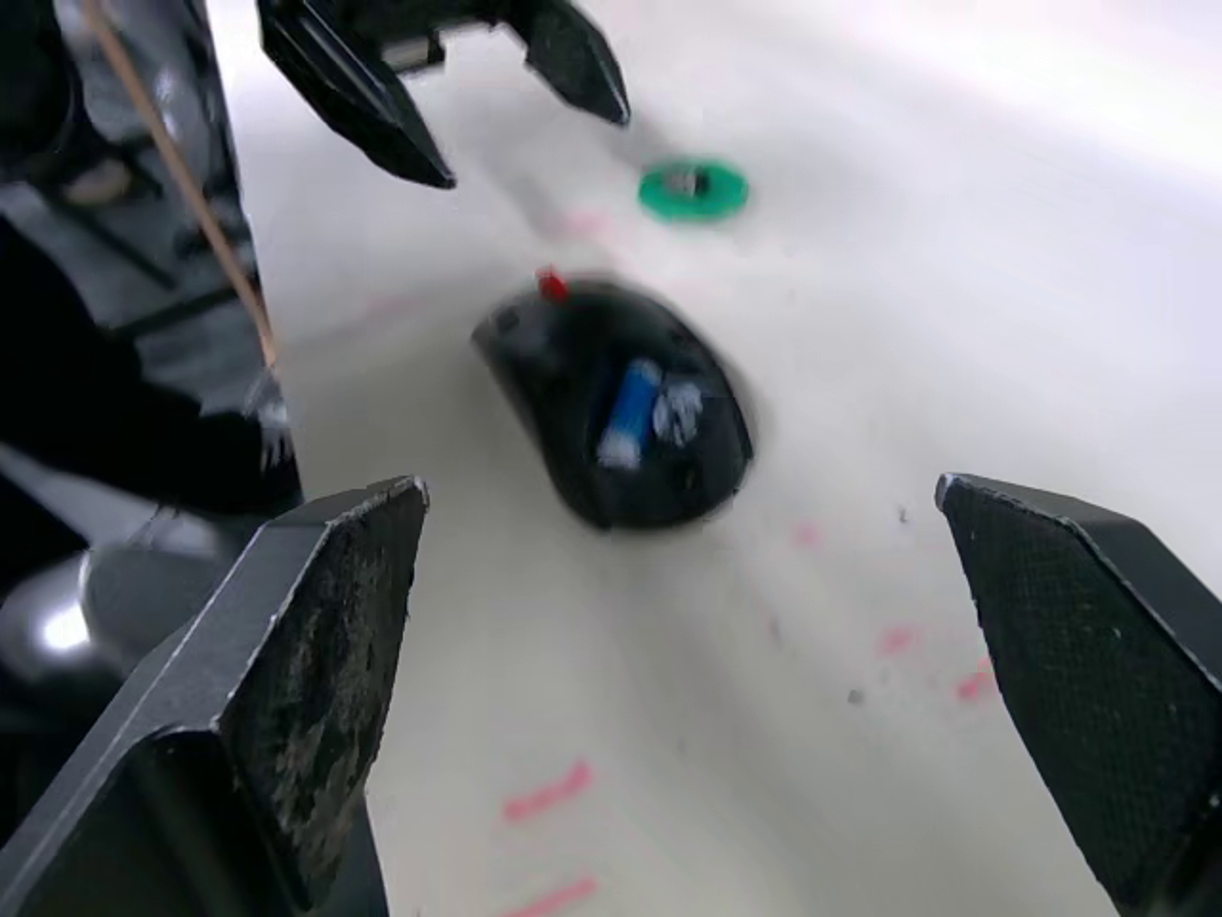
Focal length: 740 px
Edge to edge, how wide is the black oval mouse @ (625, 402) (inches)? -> 2.2 in
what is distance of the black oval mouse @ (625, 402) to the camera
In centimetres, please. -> 20.4 cm
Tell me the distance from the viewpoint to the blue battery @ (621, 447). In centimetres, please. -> 19.7 cm
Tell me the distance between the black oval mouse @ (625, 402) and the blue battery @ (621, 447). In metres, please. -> 0.015 m
